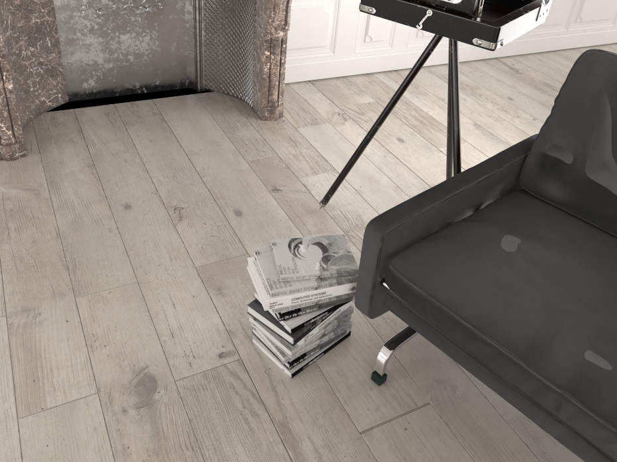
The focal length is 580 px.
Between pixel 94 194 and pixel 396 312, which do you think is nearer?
pixel 396 312

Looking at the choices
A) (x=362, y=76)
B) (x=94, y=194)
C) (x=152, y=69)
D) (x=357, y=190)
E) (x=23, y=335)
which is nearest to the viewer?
(x=23, y=335)

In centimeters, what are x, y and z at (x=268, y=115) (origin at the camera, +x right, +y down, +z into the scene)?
(-22, -66, 327)

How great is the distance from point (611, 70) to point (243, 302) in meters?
1.44

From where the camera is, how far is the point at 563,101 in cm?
186

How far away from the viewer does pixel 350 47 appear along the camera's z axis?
378cm

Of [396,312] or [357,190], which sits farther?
[357,190]

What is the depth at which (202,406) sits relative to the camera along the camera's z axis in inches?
70.5

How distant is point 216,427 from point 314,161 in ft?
5.13

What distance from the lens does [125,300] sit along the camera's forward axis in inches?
82.8

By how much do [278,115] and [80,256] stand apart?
4.81 feet

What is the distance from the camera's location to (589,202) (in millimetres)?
1821

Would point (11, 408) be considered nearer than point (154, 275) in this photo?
Yes

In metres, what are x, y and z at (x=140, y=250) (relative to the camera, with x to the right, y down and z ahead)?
(-0.66, 0.08, 2.32)

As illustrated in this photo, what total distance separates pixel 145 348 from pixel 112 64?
6.43 feet

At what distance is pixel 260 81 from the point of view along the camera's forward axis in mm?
3178

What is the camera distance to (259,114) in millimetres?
3293

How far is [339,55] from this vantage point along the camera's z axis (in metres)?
3.78

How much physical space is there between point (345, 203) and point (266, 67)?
95 cm

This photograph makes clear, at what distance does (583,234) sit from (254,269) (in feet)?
3.34

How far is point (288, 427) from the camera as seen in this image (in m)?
1.76

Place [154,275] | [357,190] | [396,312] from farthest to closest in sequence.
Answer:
[357,190] → [154,275] → [396,312]

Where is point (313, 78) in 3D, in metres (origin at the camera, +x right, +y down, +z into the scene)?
(0.03, -1.00, 3.78)
